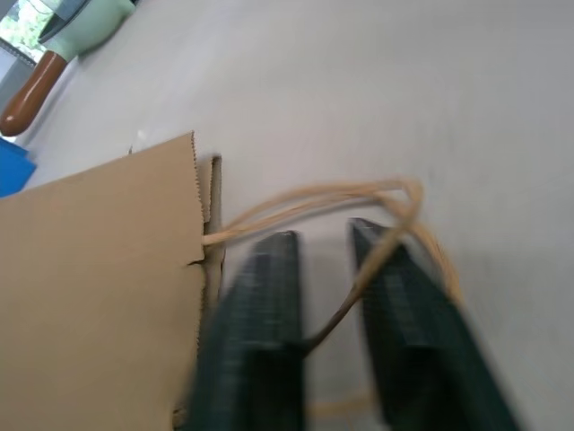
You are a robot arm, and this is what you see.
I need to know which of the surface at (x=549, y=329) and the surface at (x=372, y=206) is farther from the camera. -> The surface at (x=372, y=206)
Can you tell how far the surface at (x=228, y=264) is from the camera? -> 5.6 in
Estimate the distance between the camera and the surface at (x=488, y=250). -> 3.9 in
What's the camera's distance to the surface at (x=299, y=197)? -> 5.6 in
